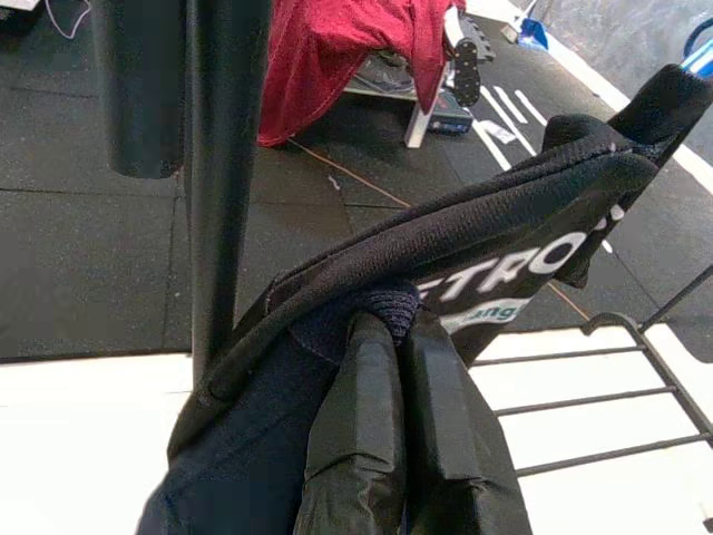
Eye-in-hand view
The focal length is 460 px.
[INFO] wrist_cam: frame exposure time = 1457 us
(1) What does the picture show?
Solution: A gripper is holding a dark fabric item with white printed letters over a white surface, with a red cloth in the background.
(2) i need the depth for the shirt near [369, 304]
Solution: 9.7 centimeters
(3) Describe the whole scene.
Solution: Dark gripper fingers hold a black and navy piece of fabric with white lettering on it, above a white surface with a black wire rack at the right. A dark vertical post stands at the left. Beyond is a dark tiled floor with white line markings, and a red cloth is draped over something near the top.
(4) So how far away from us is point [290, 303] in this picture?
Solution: 10.5 centimeters
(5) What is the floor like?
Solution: The floor is covered in dark grey tiles, with some white stripes marked on it.
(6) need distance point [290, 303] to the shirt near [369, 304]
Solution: 2.0 centimeters
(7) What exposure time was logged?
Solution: The logged exposure time was 1457 us.
